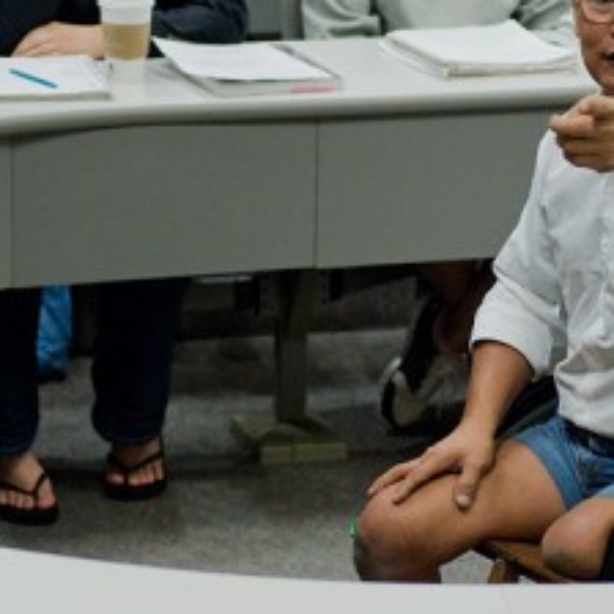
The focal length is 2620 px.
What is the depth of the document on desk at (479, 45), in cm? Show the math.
Edge pixels: (395, 51), (564, 44)
Real size ~ 28.2 cm
Size in the image = sqrt((564 - 395)**2 + (51 - 44)**2) = 169 px
Distance from the camera = focal length * real size / size in the image = 2620 * 28.2 / 169 = 437.2 cm
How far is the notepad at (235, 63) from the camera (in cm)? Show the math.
Edge pixels: (171, 67), (329, 70)
Real size ~ 25.5 cm
Size in the image = sqrt((329 - 171)**2 + (70 - 67)**2) = 158 px
Distance from the camera = focal length * real size / size in the image = 2620 * 25.5 / 158 = 422.8 cm
